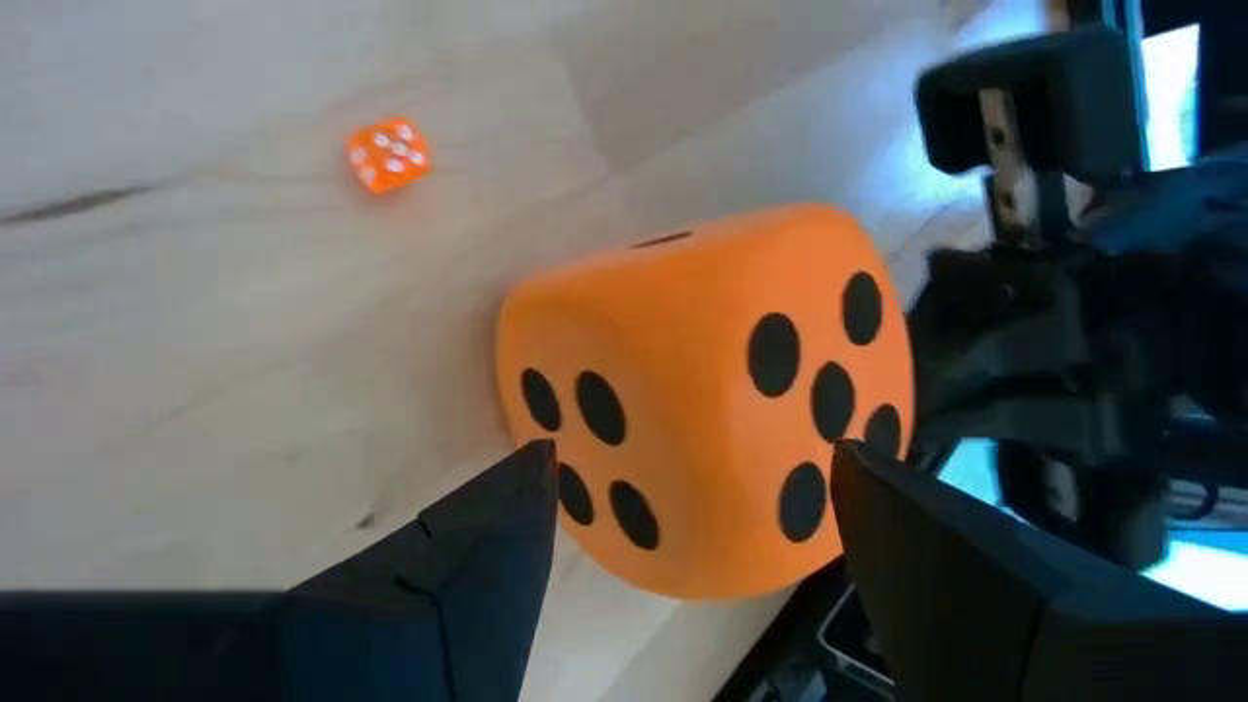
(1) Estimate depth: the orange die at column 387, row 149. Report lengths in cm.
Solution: 15.8
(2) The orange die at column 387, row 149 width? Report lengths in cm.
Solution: 2.0
